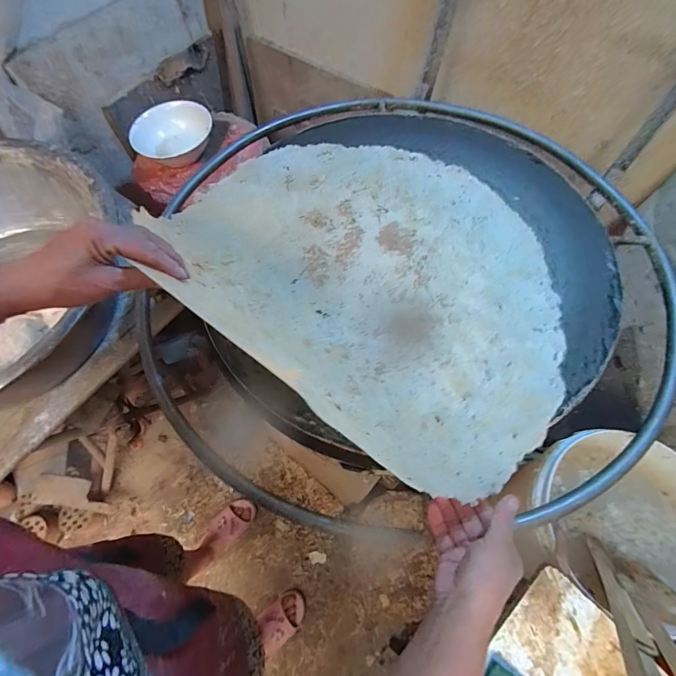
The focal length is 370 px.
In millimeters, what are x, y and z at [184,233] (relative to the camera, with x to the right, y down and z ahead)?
(-233, -159, 570)

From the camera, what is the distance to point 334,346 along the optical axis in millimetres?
497

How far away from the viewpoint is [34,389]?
0.708m

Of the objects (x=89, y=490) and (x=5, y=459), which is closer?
(x=5, y=459)

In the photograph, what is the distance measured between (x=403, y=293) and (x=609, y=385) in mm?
656

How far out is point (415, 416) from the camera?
1.483 ft

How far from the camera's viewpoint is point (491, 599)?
0.320 meters

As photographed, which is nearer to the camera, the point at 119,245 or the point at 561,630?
the point at 119,245

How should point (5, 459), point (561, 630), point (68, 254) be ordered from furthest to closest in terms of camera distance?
point (5, 459) → point (561, 630) → point (68, 254)

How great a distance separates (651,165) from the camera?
2.541 ft

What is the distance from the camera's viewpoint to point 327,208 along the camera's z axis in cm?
62.3

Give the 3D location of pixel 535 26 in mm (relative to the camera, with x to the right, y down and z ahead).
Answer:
(373, -588, 709)

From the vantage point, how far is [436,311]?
21.15 inches

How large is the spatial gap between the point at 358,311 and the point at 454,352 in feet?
0.474

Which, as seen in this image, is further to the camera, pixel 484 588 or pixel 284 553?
pixel 284 553

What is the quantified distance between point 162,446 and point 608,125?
59.96 inches

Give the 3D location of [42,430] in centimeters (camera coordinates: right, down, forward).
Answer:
(-54.4, 17.0, 69.0)

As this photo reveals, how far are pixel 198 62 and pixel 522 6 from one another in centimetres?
87.4

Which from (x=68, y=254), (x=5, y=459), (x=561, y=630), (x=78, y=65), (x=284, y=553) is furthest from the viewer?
(x=284, y=553)

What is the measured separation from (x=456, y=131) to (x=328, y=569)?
3.956 feet

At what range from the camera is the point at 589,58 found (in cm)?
69.6

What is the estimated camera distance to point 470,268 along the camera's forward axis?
570mm

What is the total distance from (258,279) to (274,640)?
101.6cm
